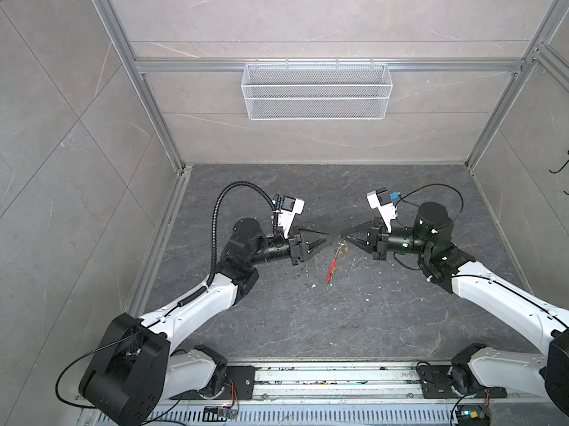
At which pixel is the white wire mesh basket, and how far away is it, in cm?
(299, 98), 94.8 cm
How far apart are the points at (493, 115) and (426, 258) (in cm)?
72.9
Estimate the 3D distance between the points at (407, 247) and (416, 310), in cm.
30.3
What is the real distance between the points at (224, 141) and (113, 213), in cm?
45.8
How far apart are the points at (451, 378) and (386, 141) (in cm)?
78.6
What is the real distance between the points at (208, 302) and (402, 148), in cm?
93.1
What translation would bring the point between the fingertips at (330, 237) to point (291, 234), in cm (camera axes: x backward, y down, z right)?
4.6, -1.4, -8.7
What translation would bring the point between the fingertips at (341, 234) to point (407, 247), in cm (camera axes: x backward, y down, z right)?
3.0, 2.5, 14.3
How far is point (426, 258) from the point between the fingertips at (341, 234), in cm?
18.8
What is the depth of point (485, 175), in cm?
120.2
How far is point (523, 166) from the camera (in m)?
0.991
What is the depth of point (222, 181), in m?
1.175
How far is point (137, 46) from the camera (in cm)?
90.4
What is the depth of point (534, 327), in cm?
45.5
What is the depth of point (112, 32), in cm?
83.9
